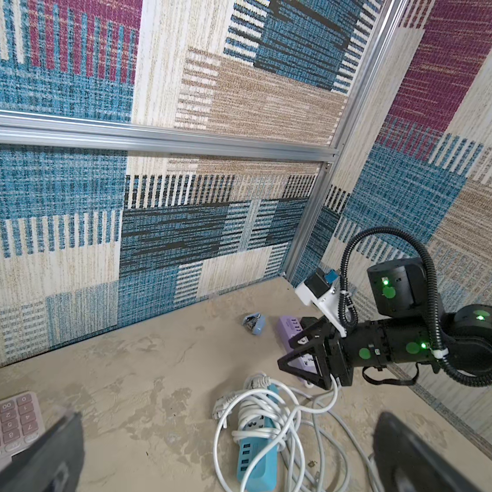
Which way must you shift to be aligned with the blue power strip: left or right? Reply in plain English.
Right, that's it.

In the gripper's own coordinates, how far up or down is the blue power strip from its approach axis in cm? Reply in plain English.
Approximately 37.2cm down.

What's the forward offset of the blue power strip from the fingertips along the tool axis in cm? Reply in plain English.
It's 18.6cm.

